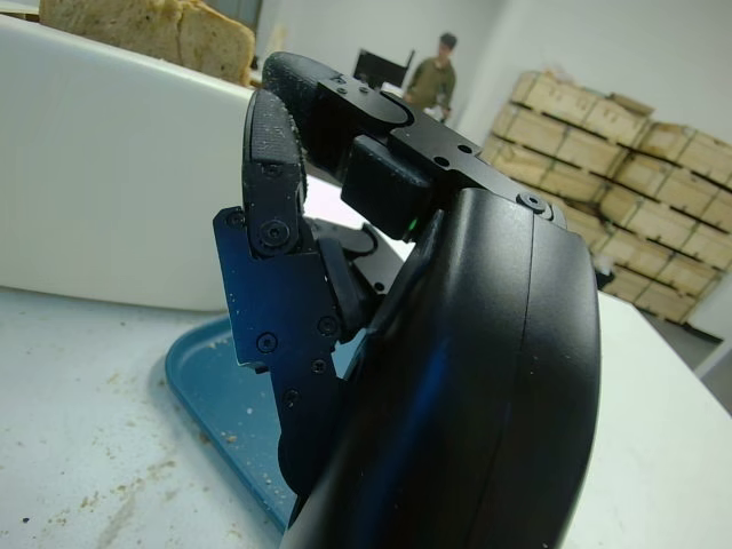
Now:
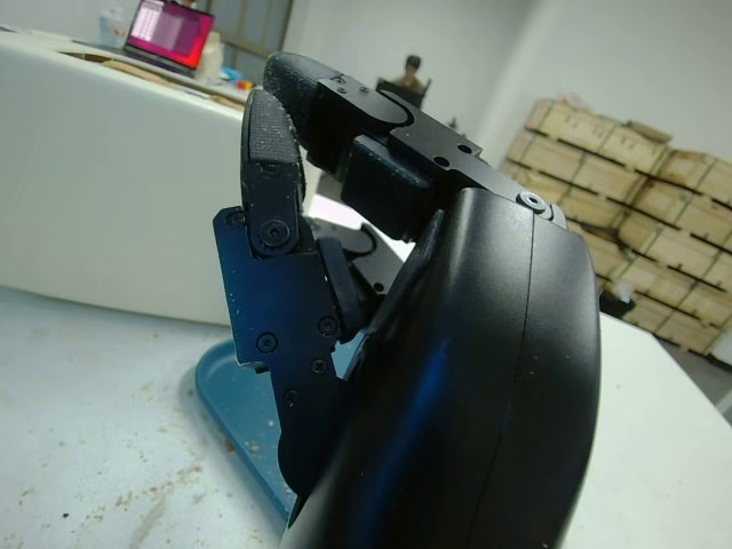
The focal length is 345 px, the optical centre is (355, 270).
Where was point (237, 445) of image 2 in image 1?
[212, 436]
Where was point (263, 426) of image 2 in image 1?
[241, 414]
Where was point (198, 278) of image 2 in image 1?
[165, 261]
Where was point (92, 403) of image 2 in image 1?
[52, 398]
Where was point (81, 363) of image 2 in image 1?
[40, 355]
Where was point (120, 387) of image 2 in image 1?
[83, 380]
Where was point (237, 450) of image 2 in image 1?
[212, 441]
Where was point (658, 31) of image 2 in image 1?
[642, 0]
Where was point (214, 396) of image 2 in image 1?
[187, 385]
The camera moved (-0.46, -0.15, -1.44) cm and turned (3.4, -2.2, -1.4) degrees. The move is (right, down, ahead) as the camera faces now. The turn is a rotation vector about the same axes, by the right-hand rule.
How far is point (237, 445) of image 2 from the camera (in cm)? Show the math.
Match in image 1: (212, 436)
Lens distortion: small
Corrected for the turn = (212, 436) rotated by (-3.4, 2.2, 1.4) degrees = (219, 456)
Disparity in x = 219 - 237 = -18 px
Pixels from centre = 219 - 355 = -136 px
Depth = (focal length · move right - pixels from centre · move ahead) / disparity = (345 · (-0.46) - (-136) · (-1.44)) / (-18) = (-158.7 - 195.84) / (-18) = -354.54 / (-18) = 19.7 cm
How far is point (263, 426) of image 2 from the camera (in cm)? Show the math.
Match in image 1: (241, 414)
Lens distortion: small
Corrected for the turn = (241, 414) rotated by (-3.4, 2.2, 1.4) degrees = (249, 434)
Disparity in x = 249 - 263 = -14 px
Pixels from centre = 249 - 355 = -106 px
Depth = (focal length · move right - pixels from centre · move ahead) / disparity = (345 · (-0.46) - (-106) · (-1.44)) / (-14) = (-158.7 - 152.64) / (-14) = -311.34 / (-14) = 22.2 cm
